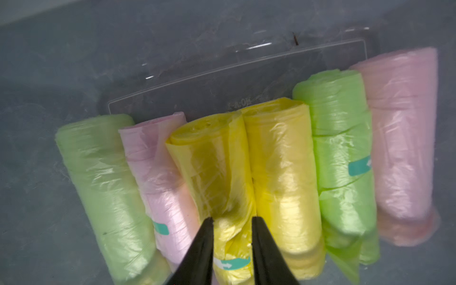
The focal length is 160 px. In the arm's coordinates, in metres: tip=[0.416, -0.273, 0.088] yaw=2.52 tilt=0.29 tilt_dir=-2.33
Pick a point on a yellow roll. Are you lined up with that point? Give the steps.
Yellow roll: pixel (214, 167)
Going straight down, the gripper lands at: (229, 220)
Error right in the picture ≈ -0.010 m
Error up in the picture ≈ 0.032 m
Picture right, in the arm's axes = (cos(yaw), sin(yaw)) = (cos(2.52), sin(2.52)) = (-0.813, 0.582)
Picture up, in the arm's axes = (-sin(yaw), cos(yaw)) = (-0.582, -0.813)
Move = error right · picture right + error up · picture up = -0.010 · (-0.813, 0.582) + 0.032 · (-0.582, -0.813) = (-0.010, -0.032) m
Target = tip + move = (0.416, -0.273) + (-0.010, -0.032) = (0.406, -0.305) m
Distance to move = √((-0.010)² + (-0.032)²) = 0.034 m
Lined up (within 0.02 m)? 0.034 ≥ 0.02, so no
